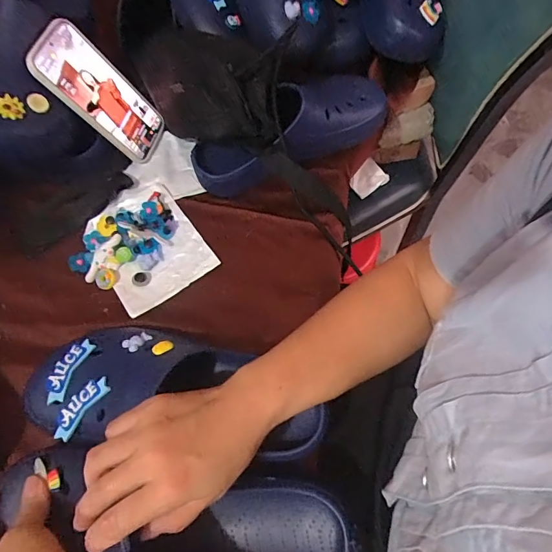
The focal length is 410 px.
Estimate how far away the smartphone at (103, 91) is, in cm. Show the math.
Edge pixels: (39, 36), (154, 151)
Real size parallel to the image plane: about 19.8 cm
Size in the image = sqrt((154 - 39)^2 + (151 - 36)^2) = 163 px
Depth = focal length * real size / size in the image = 410 * 19.8 / 163 = 49.8 cm
